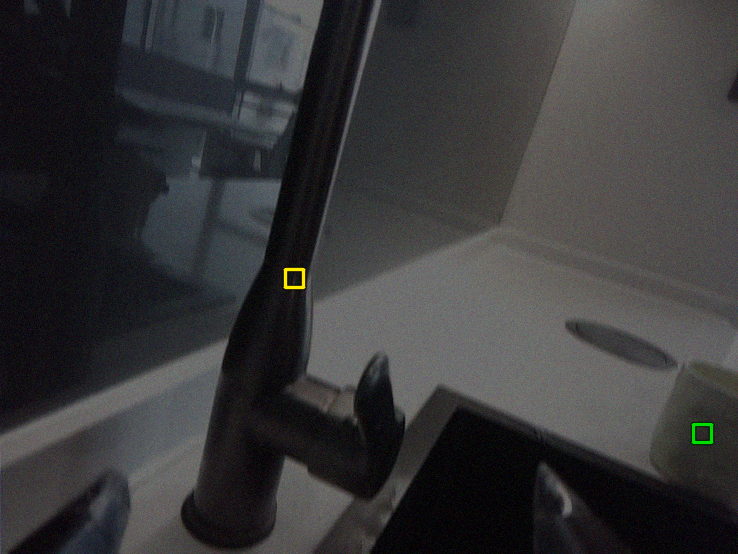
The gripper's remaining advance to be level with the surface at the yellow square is 14 centimetres.
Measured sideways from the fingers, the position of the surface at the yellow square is 3 centimetres left.
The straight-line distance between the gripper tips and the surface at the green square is 44 centimetres.
